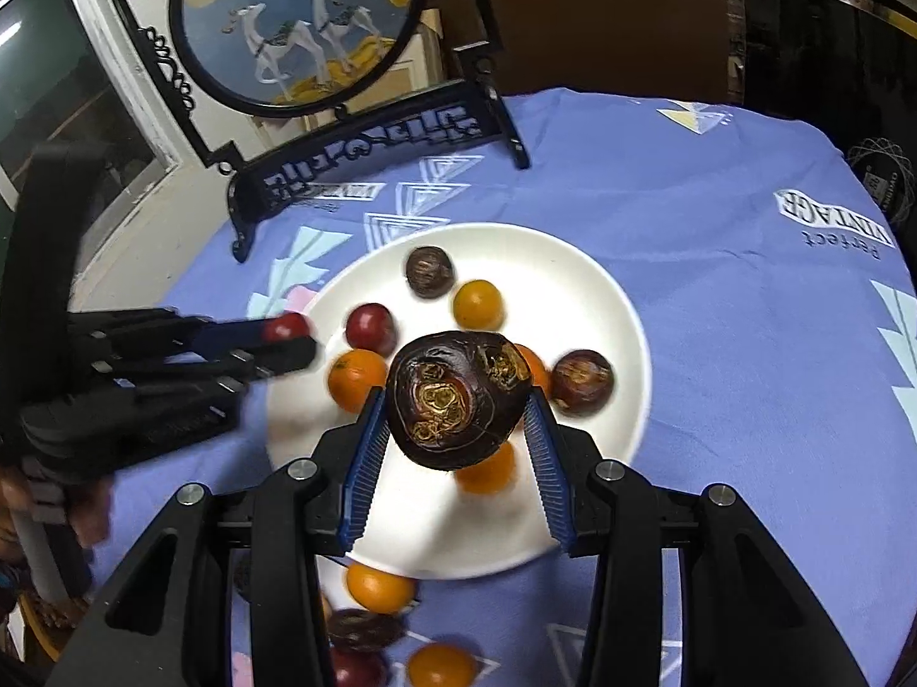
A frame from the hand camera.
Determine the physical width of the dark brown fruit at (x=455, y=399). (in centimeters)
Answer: 4
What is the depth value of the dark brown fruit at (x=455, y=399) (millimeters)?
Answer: 105
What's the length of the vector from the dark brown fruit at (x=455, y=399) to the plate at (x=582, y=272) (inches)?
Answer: 7
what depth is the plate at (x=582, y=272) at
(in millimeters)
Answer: 261
